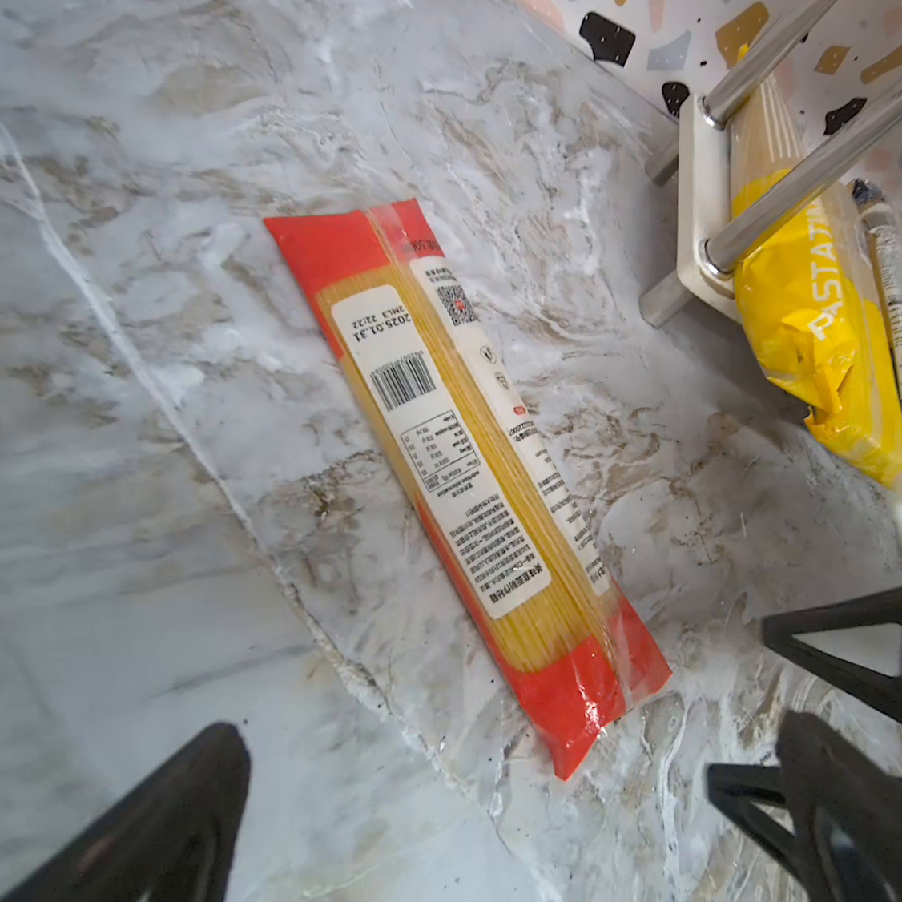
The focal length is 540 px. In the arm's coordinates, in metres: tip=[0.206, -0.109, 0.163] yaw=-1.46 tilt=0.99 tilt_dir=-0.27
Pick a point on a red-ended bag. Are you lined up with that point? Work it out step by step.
Red-ended bag: pixel (569, 643)
Where the gripper would land if lowered straight down: (315, 732)
Offset right in the image ≈ 0.104 m
Offset up in the image ≈ 0.034 m
Image right, in the arm's axes = (cos(yaw), sin(yaw)) = (cos(-1.46), sin(-1.46)) = (0.111, -0.994)
Image up, in the arm's axes = (-sin(yaw), cos(yaw)) = (0.994, 0.111)
Move = offset right * image right + offset up * image up = 0.104 * (0.111, -0.994) + 0.034 * (0.994, 0.111) = (0.045, -0.100) m
Target = tip + move = (0.206, -0.109) + (0.045, -0.100) = (0.251, -0.209) m
Length of the move = sqrt(0.045^2 + (-0.100)^2) = 0.110 m
Lined up (within 0.02 m)? 0.110 >= 0.02, so no
